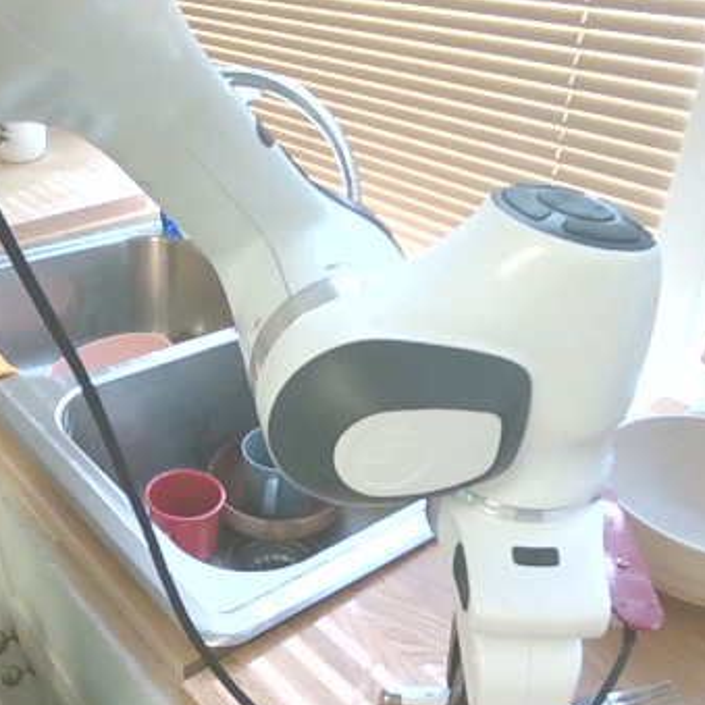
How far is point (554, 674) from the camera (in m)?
0.380
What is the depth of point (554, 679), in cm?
38.1
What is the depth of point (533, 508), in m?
0.383
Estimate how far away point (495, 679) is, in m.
0.384
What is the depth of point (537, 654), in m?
0.381
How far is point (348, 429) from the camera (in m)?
0.326
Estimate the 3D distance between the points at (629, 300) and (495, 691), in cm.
18.6
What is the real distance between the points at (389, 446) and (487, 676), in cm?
13.1
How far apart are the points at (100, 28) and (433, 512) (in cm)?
27.9
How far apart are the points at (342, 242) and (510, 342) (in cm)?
10.1
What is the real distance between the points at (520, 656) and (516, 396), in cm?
12.9
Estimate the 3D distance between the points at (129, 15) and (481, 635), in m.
0.295
